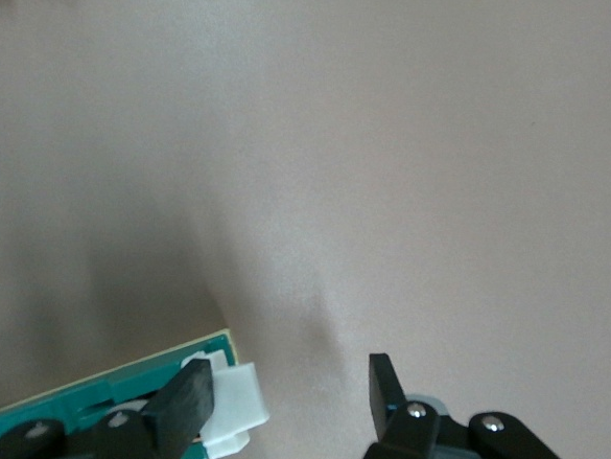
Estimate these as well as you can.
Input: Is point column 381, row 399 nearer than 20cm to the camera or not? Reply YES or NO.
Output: YES.
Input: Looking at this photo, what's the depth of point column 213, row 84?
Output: 22.6cm.
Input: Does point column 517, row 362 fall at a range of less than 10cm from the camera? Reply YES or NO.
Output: NO.
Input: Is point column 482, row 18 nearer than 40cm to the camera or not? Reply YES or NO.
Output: YES.
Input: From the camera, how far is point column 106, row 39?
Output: 21.9cm.
